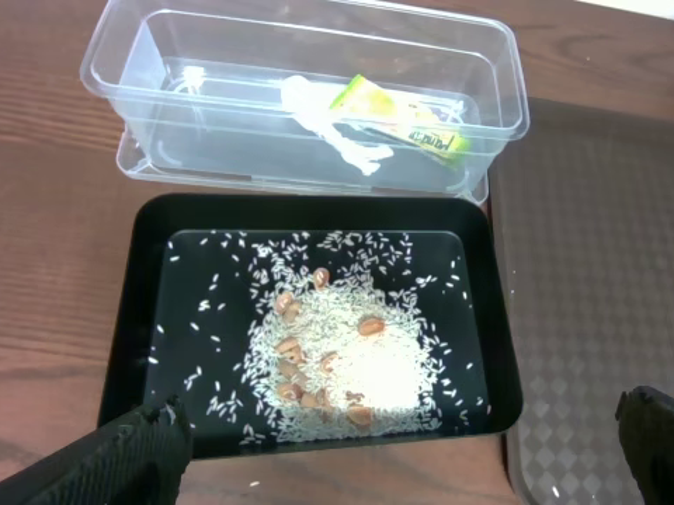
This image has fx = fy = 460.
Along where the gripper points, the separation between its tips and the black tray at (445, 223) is three hundred four millimetres.
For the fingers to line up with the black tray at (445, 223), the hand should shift forty millimetres to the right.
